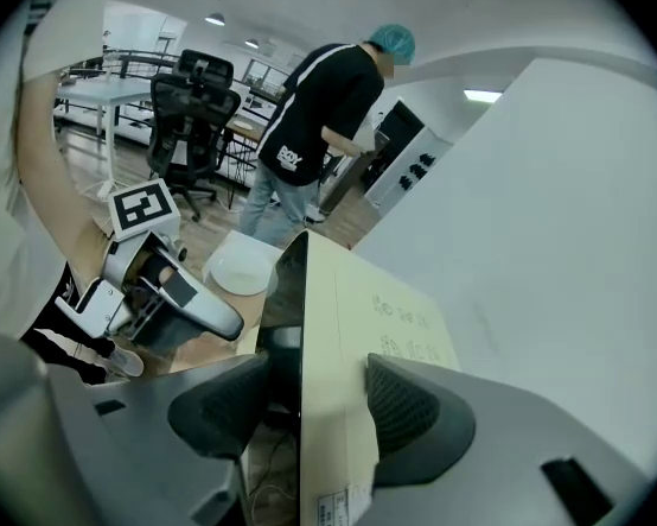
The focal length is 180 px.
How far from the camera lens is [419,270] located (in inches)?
25.38

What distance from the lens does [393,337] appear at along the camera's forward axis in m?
0.13

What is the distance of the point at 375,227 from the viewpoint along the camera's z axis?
100.5cm

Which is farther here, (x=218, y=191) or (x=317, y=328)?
(x=218, y=191)

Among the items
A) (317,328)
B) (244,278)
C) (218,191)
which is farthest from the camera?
(218,191)

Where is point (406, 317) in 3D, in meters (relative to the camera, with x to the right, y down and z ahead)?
(0.074, 0.052, 0.159)

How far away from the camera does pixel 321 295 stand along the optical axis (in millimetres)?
116

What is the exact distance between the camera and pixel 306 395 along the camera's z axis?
0.07 metres

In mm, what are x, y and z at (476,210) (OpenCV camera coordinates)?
(505, -180, 505)

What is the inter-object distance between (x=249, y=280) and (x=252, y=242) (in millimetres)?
132

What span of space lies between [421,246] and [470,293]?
0.919 ft

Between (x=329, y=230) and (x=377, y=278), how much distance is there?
7.746ft

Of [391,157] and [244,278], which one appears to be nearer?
[244,278]

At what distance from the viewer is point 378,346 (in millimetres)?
113

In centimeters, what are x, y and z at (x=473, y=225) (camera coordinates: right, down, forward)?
(48.5, -12.8, 50.2)

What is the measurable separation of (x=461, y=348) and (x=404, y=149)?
4.76 m

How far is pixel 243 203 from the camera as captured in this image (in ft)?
5.75

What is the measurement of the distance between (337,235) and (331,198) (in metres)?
0.56

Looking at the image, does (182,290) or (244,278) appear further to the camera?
(244,278)

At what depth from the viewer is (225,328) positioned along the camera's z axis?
0.464ft

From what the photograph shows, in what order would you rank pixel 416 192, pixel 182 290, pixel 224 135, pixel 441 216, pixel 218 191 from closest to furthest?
pixel 182 290 < pixel 441 216 < pixel 416 192 < pixel 224 135 < pixel 218 191

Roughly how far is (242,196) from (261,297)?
183.9 centimetres

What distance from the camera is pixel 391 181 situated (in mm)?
4373
